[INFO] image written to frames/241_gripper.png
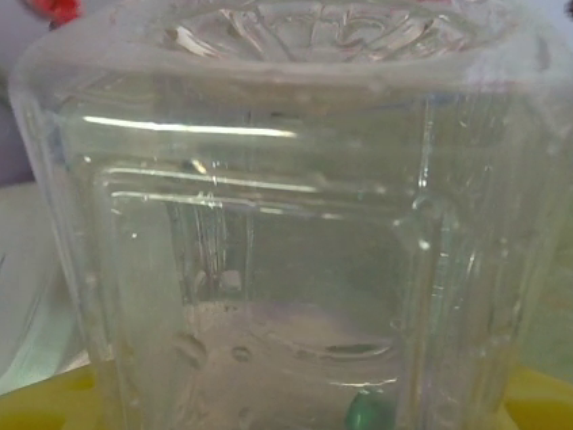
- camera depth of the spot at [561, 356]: 450 millimetres
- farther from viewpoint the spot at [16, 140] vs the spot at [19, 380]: the spot at [16, 140]
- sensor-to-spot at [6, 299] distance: 609 millimetres
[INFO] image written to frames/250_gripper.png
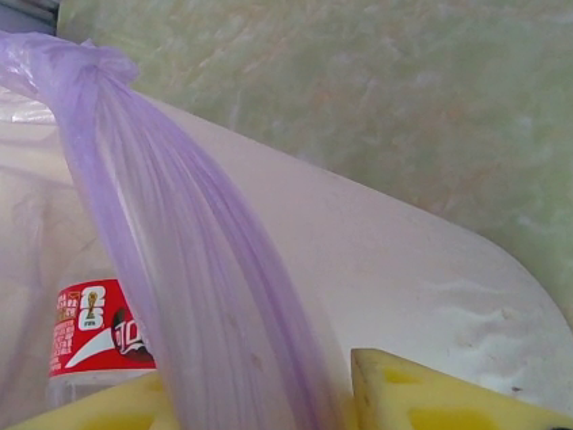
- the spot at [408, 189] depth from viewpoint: 378 millimetres
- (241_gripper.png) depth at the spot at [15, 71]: 743 millimetres
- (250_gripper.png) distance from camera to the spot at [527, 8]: 336 millimetres
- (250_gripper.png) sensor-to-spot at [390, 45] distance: 399 millimetres
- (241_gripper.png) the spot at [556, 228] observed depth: 489 millimetres
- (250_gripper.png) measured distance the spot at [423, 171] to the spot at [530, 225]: 80 millimetres
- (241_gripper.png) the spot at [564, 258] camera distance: 482 millimetres
